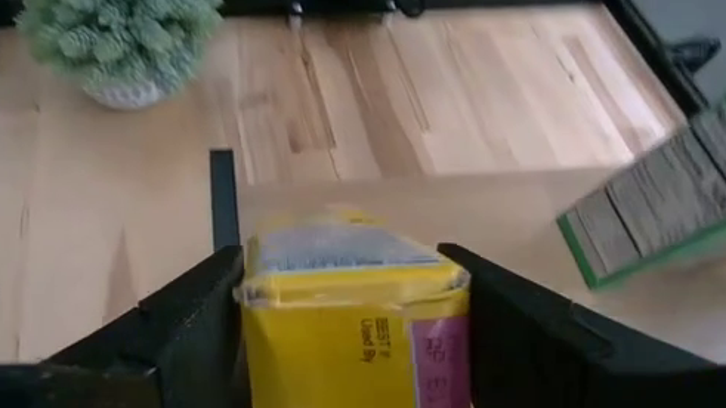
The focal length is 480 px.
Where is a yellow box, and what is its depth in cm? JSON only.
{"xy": [355, 296], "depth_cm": 7.6}
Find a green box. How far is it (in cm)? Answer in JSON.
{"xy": [673, 215], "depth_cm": 20.1}
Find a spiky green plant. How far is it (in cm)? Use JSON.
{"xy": [119, 19], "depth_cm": 34.8}
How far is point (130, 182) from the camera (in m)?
0.40
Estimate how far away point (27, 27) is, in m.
0.35
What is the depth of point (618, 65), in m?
0.55
